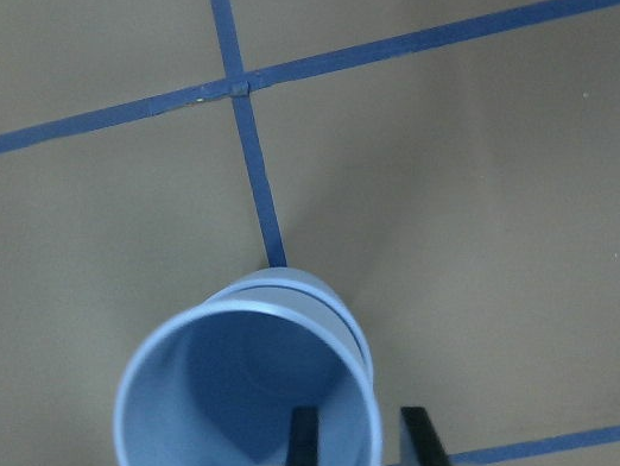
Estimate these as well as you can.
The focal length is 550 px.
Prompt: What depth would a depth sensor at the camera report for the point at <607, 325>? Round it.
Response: About 30 centimetres.

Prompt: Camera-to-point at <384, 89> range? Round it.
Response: About 29 centimetres.

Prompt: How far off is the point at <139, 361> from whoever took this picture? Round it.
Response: About 18 centimetres.

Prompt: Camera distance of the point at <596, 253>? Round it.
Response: About 30 centimetres.

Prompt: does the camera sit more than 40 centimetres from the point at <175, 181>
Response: No.

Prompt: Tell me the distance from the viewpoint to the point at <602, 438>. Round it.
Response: About 31 centimetres.

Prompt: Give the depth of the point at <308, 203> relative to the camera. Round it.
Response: About 31 centimetres.

